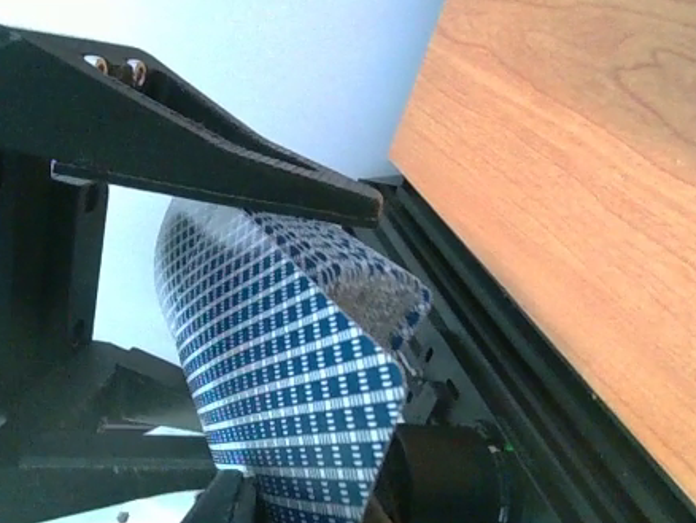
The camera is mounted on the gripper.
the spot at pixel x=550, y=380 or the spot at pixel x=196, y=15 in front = spot at pixel x=550, y=380
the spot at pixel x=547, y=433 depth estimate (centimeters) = 31.6
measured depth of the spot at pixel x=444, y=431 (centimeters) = 32.1
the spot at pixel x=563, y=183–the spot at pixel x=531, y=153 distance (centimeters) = 3.3
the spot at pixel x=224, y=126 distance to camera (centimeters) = 14.4
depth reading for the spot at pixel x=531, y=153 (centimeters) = 34.2
